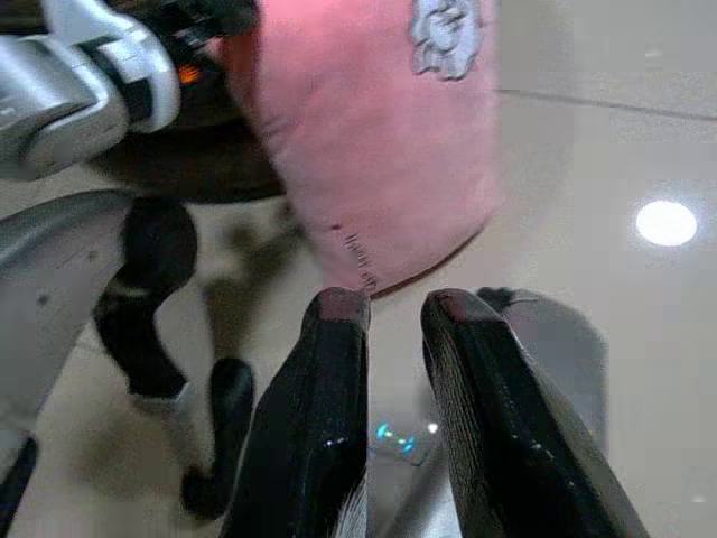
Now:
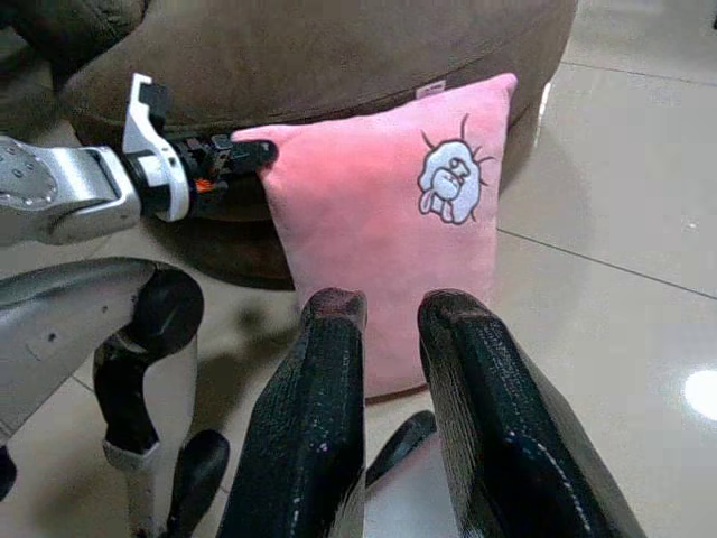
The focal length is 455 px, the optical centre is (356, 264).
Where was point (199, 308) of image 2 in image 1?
[193, 236]
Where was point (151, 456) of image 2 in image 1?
[183, 398]
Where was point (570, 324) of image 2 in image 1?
[566, 172]
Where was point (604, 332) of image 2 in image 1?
[600, 173]
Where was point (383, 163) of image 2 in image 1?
[367, 17]
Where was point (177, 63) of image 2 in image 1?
out of view
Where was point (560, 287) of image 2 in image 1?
[549, 136]
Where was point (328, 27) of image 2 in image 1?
out of view
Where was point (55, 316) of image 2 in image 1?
[39, 275]
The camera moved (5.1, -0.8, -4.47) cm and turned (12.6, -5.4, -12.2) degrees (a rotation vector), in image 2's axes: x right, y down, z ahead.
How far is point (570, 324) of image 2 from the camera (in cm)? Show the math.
Same point in image 1: (566, 172)
Lens distortion: small
With the camera's turn undone = (566, 172) rotated by (-12.6, 5.4, 12.2) degrees = (623, 323)
Parallax in x = 623 - 570 = 53 px
Pixels from centre = 623 - 356 = 267 px
Depth = (focal length * move right - pixels from centre * move ahead) / parallax = (455 * 5.1 - 267 * (-4.47)) / 53 = (2320.5 - (-1193.49)) / 53 = 3513.99 / 53 = 66.3 cm
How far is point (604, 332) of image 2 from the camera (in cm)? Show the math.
Same point in image 1: (600, 173)
Lens distortion: small
With the camera's turn undone = (600, 173) rotated by (-12.6, 5.4, 12.2) degrees = (660, 332)
Parallax in x = 660 - 604 = 56 px
Pixels from centre = 660 - 356 = 304 px
Depth = (focal length * move right - pixels from centre * move ahead) / parallax = (455 * 5.1 - 304 * (-4.47)) / 56 = (2320.5 - (-1358.88)) / 56 = 3679.38 / 56 = 65.7 cm
